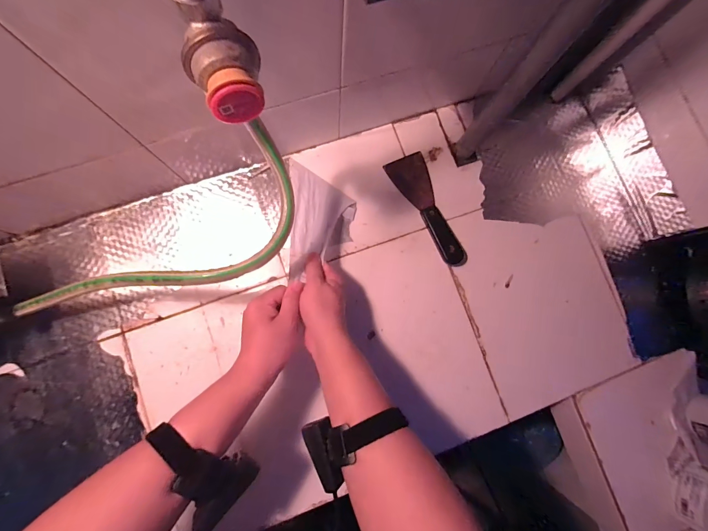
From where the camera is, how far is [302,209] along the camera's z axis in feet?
1.546

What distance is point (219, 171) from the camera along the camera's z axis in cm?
49.9

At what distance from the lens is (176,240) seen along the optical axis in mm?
486

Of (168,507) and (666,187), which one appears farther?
(666,187)

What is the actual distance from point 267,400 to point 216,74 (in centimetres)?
49.4

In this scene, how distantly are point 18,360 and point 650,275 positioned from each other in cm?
99.4

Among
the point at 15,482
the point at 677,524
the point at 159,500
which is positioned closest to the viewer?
the point at 159,500

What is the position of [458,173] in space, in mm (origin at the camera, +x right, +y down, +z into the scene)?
(176, -156, 531)

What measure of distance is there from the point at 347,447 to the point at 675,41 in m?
0.649

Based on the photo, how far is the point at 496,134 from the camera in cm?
53.5

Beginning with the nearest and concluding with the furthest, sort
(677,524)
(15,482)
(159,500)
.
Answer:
(159,500)
(15,482)
(677,524)

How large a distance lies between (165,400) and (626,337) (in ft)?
2.391

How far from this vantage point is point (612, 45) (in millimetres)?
445

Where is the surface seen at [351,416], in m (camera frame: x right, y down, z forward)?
(-0.003, 0.154, 0.318)

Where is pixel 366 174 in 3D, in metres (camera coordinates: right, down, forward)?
(0.021, -0.151, 0.518)

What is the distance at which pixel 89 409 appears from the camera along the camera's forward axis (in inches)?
17.62

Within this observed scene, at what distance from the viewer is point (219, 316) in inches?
18.66

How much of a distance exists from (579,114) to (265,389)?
0.676 m

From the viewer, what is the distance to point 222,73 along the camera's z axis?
0.634ft

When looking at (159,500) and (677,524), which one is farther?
(677,524)

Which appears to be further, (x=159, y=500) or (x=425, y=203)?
(x=425, y=203)

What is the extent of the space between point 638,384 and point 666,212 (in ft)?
0.942

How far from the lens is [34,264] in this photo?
18.51 inches
